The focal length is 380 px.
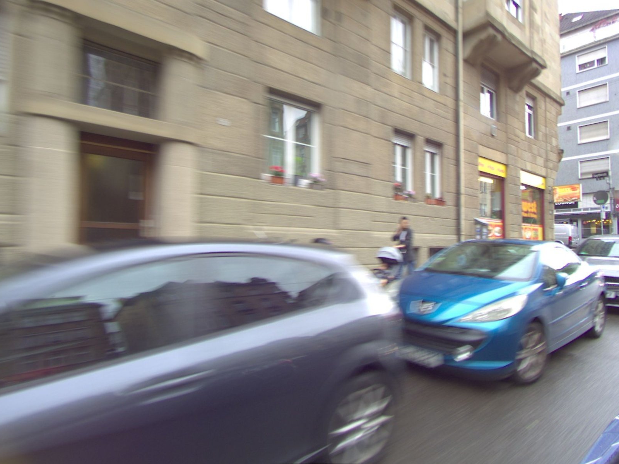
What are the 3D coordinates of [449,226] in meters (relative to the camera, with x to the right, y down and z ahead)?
(4.16, -0.15, 11.32)

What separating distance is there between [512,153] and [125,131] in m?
13.3

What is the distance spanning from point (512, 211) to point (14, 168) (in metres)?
14.3

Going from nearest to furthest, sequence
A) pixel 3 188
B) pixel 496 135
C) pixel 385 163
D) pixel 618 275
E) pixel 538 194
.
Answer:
pixel 3 188 < pixel 618 275 < pixel 385 163 < pixel 496 135 < pixel 538 194

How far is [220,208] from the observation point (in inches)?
262

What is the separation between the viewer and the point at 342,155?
8.53m

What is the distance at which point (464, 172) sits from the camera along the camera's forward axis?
11.7 meters

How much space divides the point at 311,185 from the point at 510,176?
9.49m

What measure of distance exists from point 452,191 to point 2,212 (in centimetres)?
1048

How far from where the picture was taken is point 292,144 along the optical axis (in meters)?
8.03

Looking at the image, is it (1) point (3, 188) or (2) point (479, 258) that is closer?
(1) point (3, 188)

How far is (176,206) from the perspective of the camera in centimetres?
609

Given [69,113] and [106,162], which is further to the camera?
[106,162]

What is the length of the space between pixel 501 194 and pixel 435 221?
5016 mm

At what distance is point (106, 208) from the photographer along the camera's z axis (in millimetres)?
5893

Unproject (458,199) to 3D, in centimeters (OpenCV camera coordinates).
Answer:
(458, -97, 1165)

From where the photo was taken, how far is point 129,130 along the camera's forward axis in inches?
224

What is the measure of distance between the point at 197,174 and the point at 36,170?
2.18m

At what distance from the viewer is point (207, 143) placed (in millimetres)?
6550

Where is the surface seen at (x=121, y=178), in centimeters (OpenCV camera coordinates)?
(-290, -79, 600)

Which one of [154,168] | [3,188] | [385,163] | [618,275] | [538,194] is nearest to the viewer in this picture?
[3,188]

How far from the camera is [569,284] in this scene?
174 inches
